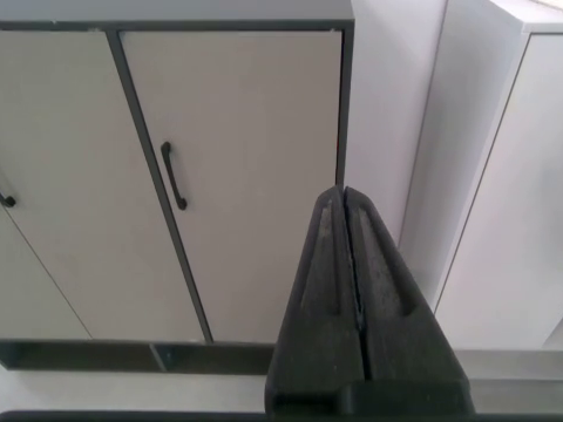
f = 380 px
Is the spot at pixel x=355, y=102 farther from the camera than the spot at pixel x=158, y=237, or is it the other way around?
Answer:
the spot at pixel x=355, y=102
I'm trying to figure out if the spot at pixel x=562, y=48 or the spot at pixel x=8, y=366 is closer to the camera. Which?
Answer:
the spot at pixel x=562, y=48
Work out how far the spot at pixel x=222, y=32 is from the camera's viewpoint. A rough figure will do.
Answer:
roughly 34 cm
How far does the camera sit from the spot at pixel x=504, y=42? A rough figure will do.
Answer:
roughly 34 cm
Tell me the distance from the viewpoint to the spot at pixel x=538, y=157. A rough figure will do.
Answer:
roughly 38 cm
